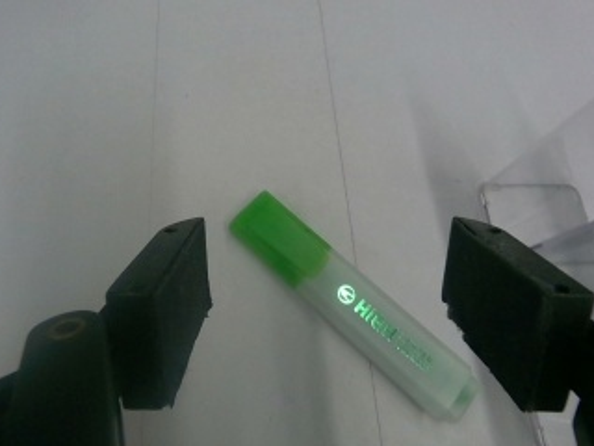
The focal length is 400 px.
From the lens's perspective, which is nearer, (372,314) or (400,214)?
(372,314)

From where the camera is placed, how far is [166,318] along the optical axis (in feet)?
0.235

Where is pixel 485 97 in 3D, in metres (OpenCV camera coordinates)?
(0.106, -0.071, 0.227)

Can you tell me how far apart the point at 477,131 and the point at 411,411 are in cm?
14.7

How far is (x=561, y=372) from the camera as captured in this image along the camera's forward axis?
71 mm

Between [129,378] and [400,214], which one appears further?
[400,214]

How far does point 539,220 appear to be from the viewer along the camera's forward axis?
16.9 cm

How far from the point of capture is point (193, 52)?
209mm

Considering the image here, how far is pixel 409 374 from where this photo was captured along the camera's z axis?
159 millimetres

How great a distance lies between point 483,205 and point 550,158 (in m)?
0.045

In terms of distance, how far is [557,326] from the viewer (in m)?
0.069

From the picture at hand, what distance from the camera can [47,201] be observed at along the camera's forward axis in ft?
0.565

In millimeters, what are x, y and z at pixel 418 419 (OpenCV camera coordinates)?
(50, 81, 166)

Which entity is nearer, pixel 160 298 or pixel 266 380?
pixel 160 298

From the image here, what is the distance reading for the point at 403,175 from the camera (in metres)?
0.203

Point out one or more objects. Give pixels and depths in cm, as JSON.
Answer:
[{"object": "highlighter", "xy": [353, 309], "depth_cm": 16.3}]

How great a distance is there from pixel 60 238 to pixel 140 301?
0.126 m

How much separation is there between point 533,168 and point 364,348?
0.105 m
